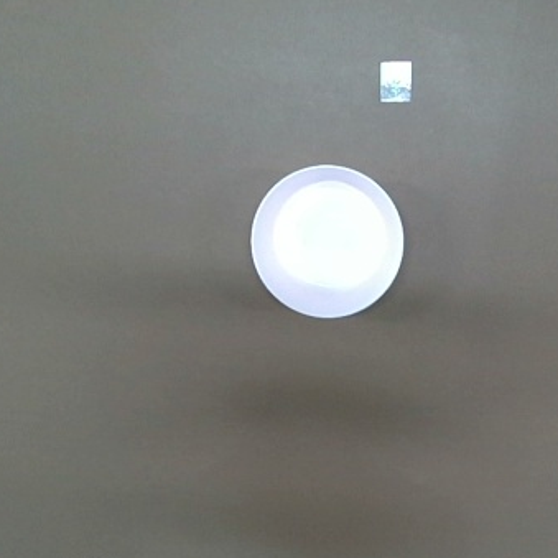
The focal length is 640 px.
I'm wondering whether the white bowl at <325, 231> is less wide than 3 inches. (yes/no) no
